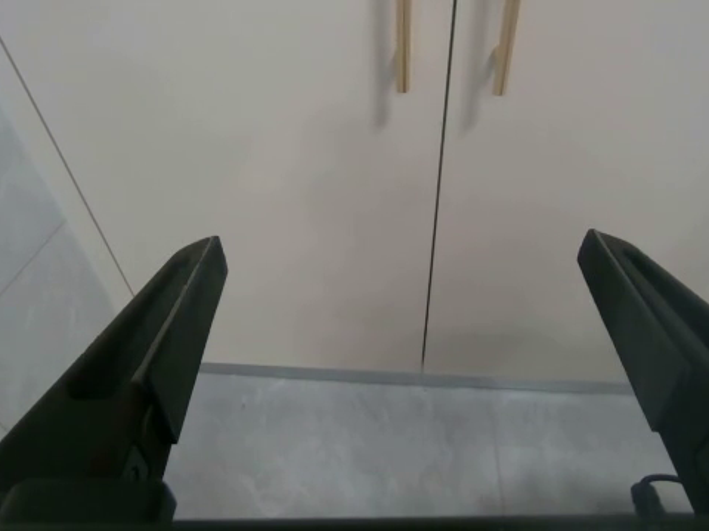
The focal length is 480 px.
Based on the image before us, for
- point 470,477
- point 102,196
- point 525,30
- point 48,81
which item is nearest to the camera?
point 525,30

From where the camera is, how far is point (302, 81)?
16.23 inches

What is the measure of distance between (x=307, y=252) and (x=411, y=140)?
0.594 ft

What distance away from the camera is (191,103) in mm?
435

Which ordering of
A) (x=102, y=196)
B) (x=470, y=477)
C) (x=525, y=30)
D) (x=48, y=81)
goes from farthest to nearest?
(x=470, y=477) → (x=102, y=196) → (x=48, y=81) → (x=525, y=30)

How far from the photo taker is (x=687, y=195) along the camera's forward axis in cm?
45.4

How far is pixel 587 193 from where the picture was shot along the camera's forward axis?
0.463 meters

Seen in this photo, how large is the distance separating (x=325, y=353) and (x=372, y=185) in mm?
293

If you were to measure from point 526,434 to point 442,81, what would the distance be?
1.872ft

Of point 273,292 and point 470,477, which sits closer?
point 273,292

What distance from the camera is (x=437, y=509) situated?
2.213ft

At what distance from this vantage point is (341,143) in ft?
1.478

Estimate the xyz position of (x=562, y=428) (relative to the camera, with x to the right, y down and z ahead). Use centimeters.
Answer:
(32.6, 25.6, 74.0)

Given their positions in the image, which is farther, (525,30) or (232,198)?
(232,198)

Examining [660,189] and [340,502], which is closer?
[660,189]

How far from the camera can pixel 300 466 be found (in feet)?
2.371

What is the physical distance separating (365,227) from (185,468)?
1.588ft

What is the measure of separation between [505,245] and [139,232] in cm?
40.6

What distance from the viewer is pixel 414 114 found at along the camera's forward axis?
0.423 meters

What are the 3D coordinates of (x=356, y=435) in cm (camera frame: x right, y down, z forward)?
(0.4, 26.8, 75.4)

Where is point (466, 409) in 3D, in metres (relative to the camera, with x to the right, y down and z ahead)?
(0.182, 0.234, 0.775)

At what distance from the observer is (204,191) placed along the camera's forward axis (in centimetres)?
50.0

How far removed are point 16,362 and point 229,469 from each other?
342 millimetres
